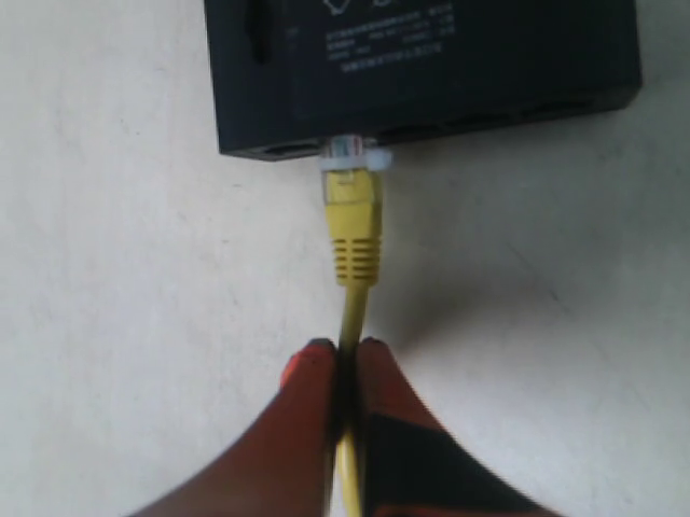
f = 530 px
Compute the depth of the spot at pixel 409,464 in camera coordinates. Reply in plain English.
Looking through the camera, the spot at pixel 409,464 is about 0.070m away.
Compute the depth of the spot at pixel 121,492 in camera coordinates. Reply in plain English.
Looking through the camera, the spot at pixel 121,492 is about 0.171m away.
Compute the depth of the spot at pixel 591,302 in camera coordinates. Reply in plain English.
Looking through the camera, the spot at pixel 591,302 is about 0.115m away.
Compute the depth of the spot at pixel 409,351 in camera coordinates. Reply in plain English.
Looking through the camera, the spot at pixel 409,351 is about 0.131m away.
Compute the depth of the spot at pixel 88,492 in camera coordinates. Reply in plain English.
Looking through the camera, the spot at pixel 88,492 is about 0.177m away.
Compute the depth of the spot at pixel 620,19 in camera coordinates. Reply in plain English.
Looking through the camera, the spot at pixel 620,19 is about 0.090m away.
